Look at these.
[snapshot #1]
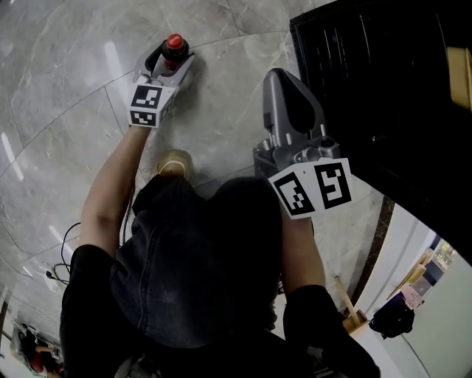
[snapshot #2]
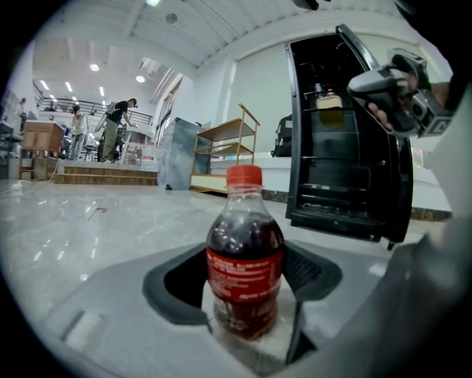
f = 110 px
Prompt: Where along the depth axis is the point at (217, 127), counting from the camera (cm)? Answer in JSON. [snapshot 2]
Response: {"estimate_cm": 97.9}

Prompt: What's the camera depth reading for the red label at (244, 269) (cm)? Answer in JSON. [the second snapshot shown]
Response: {"estimate_cm": 6.3}

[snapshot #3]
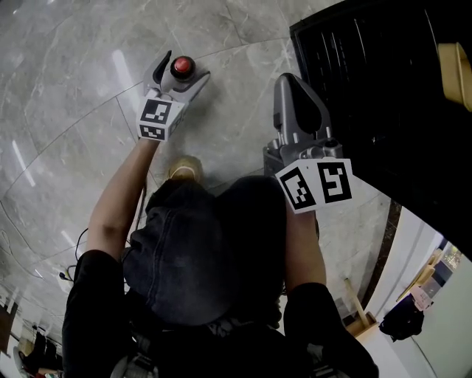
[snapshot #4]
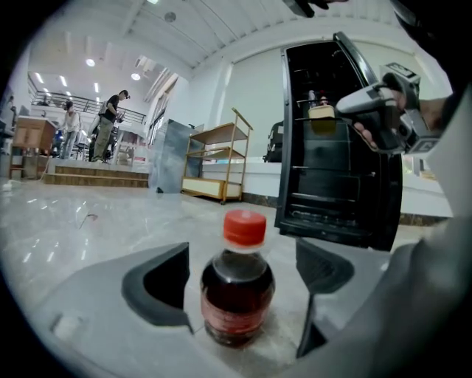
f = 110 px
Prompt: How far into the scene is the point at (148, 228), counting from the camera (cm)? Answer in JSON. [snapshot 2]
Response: {"estimate_cm": 24.6}

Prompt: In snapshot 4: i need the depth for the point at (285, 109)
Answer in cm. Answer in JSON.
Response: {"estimate_cm": 38.9}

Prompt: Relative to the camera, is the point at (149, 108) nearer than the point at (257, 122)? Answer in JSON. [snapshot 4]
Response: {"estimate": false}

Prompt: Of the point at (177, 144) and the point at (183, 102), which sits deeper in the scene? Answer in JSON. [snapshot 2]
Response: {"estimate": "point at (183, 102)"}

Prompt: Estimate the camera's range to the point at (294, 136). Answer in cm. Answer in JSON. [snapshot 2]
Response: {"estimate_cm": 37.3}

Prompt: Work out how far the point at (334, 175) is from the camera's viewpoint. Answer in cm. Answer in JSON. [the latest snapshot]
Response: {"estimate_cm": 43.9}

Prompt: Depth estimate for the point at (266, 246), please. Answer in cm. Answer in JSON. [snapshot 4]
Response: {"estimate_cm": 30.2}

